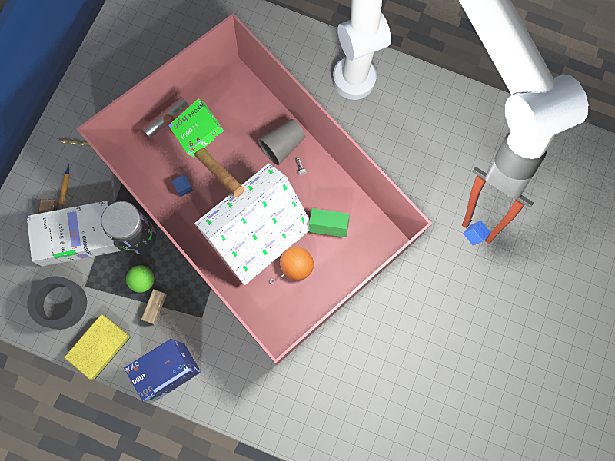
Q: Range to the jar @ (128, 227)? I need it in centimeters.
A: 117
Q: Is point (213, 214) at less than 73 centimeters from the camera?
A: nope
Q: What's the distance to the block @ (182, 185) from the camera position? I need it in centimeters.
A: 132
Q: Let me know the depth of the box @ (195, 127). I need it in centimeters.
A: 123
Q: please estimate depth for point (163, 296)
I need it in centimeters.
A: 127
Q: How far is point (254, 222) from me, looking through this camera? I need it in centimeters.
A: 120
